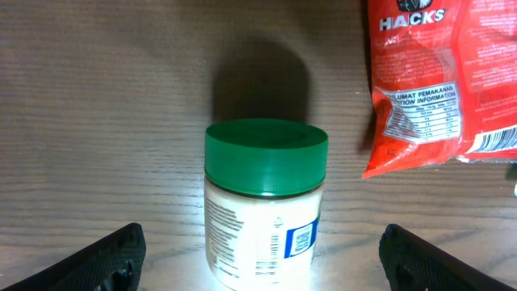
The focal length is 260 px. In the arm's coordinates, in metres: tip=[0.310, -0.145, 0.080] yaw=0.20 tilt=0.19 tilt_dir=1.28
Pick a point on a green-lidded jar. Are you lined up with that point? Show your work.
Green-lidded jar: pixel (262, 201)
Where the gripper would land: (253, 205)
Gap right in the picture ≈ 0.004 m
Gap up in the picture ≈ 0.002 m
Picture right, in the arm's axes = (cos(yaw), sin(yaw)) = (cos(0.20), sin(0.20)) = (0.980, 0.199)
Picture up, in the arm's axes = (-sin(yaw), cos(yaw)) = (-0.199, 0.980)
Move = gap right × picture right + gap up × picture up = 0.004 × (0.980, 0.199) + 0.002 × (-0.199, 0.980) = (0.004, 0.003) m
New position = tip + move = (0.310, -0.145) + (0.004, 0.003) = (0.314, -0.142) m
Distance to move = √(0.004² + 0.003²) = 0.005 m
Lined up (within 0.02 m)? 0.005 < 0.02, so yes
